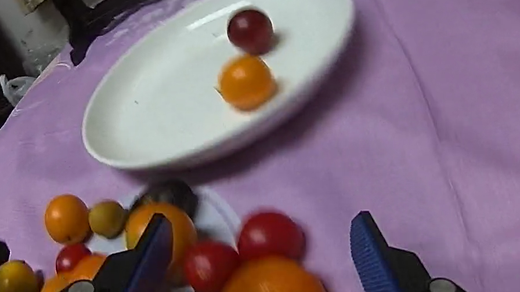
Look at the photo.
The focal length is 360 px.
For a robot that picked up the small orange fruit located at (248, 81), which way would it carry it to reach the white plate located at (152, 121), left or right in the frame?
Left.
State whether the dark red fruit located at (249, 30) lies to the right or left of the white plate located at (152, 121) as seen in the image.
Right.
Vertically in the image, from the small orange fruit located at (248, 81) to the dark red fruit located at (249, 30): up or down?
Up.
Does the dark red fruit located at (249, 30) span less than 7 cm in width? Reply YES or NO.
YES.
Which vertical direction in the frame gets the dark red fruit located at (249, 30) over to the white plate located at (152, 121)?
Down.
